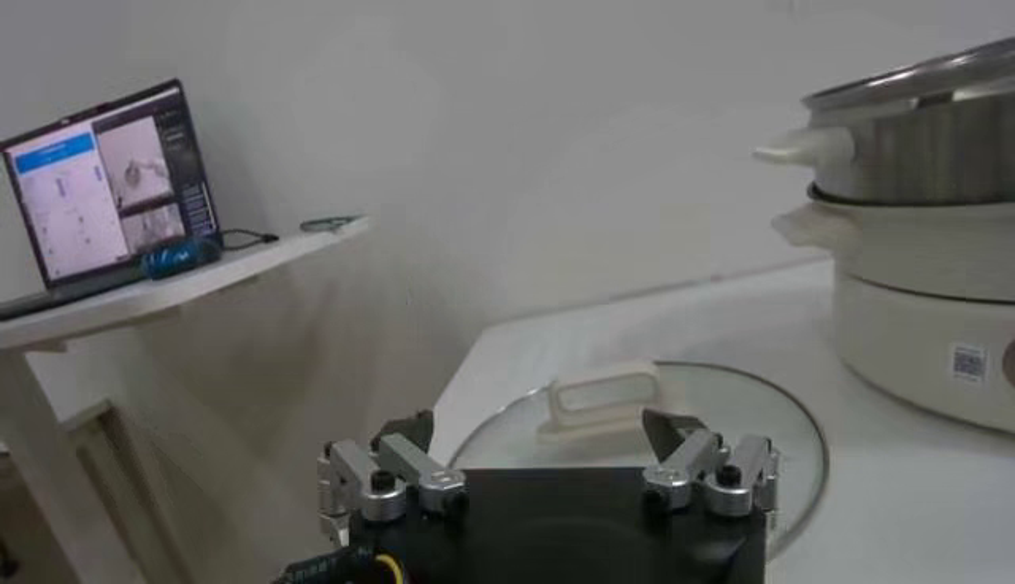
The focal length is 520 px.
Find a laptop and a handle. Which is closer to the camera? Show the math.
Laptop: at (103, 169), depth ≈ 79.0 cm
Handle: at (812, 146), depth ≈ 34.3 cm
Comparison: 34.3 < 79.0
Closer to the camera: handle
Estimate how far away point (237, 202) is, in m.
0.860
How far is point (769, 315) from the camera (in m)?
0.572
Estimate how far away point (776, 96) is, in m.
0.649
